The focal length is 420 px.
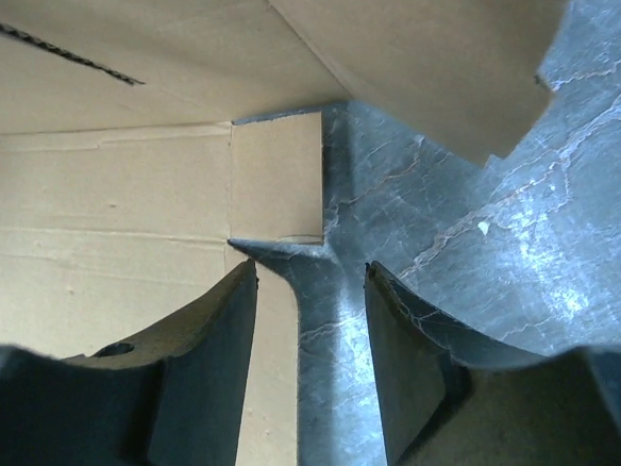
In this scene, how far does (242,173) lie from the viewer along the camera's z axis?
20.2cm

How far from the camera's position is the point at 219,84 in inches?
6.03

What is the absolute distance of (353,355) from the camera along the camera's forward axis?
193mm

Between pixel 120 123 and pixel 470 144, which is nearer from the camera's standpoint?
pixel 470 144

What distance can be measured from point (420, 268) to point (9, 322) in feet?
0.866

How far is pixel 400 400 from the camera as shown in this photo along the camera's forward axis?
0.290 feet

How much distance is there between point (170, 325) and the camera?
9.0 cm

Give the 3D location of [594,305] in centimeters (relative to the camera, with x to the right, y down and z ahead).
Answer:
(11.0, 2.8, 15.8)

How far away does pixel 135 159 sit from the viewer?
0.736 feet

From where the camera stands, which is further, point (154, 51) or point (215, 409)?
point (154, 51)

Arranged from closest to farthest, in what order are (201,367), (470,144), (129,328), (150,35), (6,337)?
(201,367)
(150,35)
(470,144)
(129,328)
(6,337)

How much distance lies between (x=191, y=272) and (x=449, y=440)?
0.176 meters

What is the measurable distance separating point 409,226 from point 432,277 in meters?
0.024

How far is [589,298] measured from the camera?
0.158m

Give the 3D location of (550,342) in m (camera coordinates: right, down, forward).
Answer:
(0.096, 0.044, 0.164)

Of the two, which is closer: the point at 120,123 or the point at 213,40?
the point at 213,40

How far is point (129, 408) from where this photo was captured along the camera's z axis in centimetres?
5.1

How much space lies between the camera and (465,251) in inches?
6.77

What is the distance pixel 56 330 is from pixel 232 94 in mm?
194

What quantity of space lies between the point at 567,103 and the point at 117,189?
22.0 cm

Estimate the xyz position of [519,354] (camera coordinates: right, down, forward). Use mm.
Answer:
(36, 21, 71)

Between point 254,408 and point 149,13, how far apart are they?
7.21 inches

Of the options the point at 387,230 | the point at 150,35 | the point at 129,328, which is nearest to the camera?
the point at 150,35
